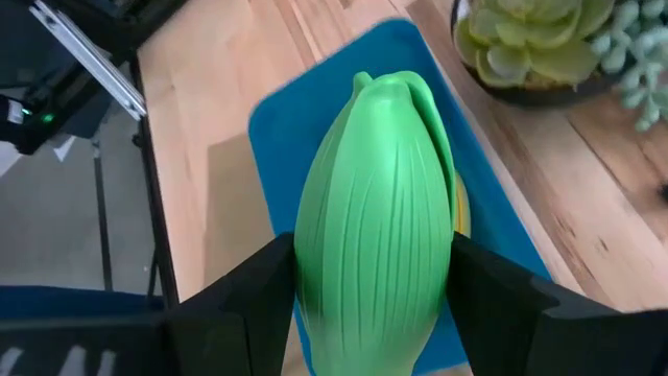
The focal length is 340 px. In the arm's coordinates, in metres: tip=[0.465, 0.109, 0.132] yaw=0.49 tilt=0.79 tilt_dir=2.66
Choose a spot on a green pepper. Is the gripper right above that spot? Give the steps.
Green pepper: pixel (376, 219)
Spot straight below the gripper: (374, 247)
Offset right in the picture ≈ 0.014 m
Offset up in the picture ≈ 0.003 m
Picture right, in the arm's axes = (cos(yaw), sin(yaw)) = (cos(0.49), sin(0.49)) = (0.882, 0.471)
Picture up, in the arm's axes = (-sin(yaw), cos(yaw)) = (-0.471, 0.882)
Move = offset right * picture right + offset up * picture up = 0.014 * (0.882, 0.471) + 0.003 * (-0.471, 0.882) = (0.011, 0.009) m
New position = tip + move = (0.465, 0.109) + (0.011, 0.009) = (0.476, 0.118) m
Distance to move = sqrt(0.011^2 + 0.009^2) = 0.014 m
Lined up (within 0.02 m)? 0.014 < 0.02, so yes
